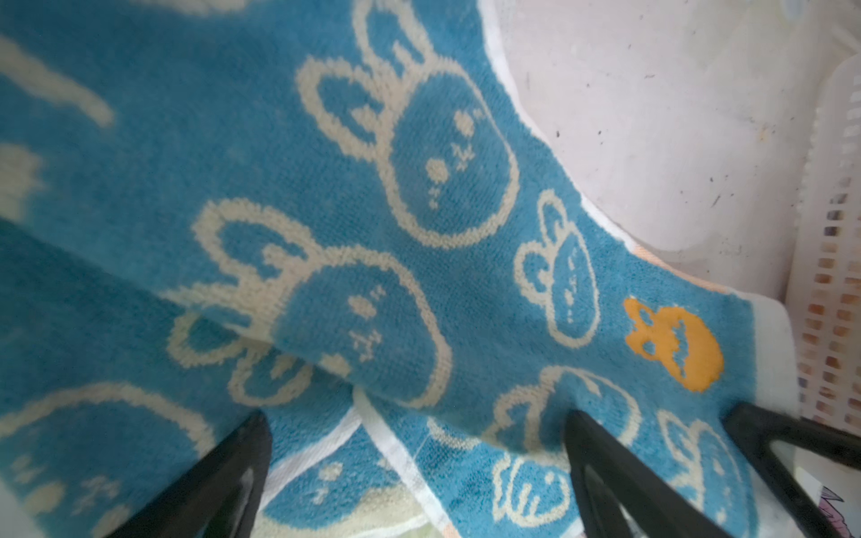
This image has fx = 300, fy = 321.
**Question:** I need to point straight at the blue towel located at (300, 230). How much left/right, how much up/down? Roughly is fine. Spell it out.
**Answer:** left three centimetres / up six centimetres

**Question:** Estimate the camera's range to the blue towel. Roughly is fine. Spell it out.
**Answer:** eight centimetres

